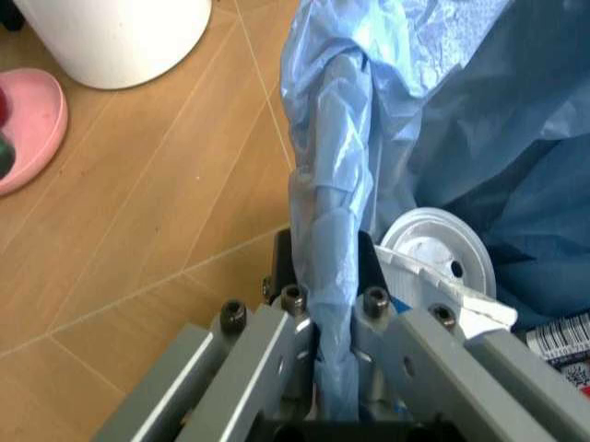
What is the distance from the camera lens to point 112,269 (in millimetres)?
451

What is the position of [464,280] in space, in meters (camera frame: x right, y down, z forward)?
(0.129, 0.032, 0.223)

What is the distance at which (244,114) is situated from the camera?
54.6cm

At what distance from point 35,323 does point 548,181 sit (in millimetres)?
600

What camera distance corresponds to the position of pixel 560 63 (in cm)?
16.3

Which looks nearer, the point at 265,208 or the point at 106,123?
the point at 265,208

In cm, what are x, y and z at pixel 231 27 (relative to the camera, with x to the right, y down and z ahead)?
(-12.8, -31.1, 62.7)

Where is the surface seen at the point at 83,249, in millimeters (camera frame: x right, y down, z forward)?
(-327, 31, 463)

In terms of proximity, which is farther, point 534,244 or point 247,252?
point 247,252

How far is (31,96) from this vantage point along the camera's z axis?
54.6 cm

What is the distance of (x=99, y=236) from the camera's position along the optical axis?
470 millimetres

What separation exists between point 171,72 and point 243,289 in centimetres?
37.3

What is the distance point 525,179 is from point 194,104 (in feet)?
1.68

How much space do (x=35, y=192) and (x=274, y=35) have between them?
0.48 meters

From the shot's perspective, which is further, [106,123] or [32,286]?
[106,123]

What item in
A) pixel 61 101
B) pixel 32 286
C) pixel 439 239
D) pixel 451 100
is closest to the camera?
pixel 451 100

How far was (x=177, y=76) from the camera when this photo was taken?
583mm

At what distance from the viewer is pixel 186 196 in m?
0.49

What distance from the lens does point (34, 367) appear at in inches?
15.96

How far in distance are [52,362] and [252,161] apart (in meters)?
0.36

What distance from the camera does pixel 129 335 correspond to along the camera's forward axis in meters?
0.42

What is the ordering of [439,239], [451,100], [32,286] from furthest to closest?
[32,286]
[439,239]
[451,100]

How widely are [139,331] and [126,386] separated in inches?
2.16
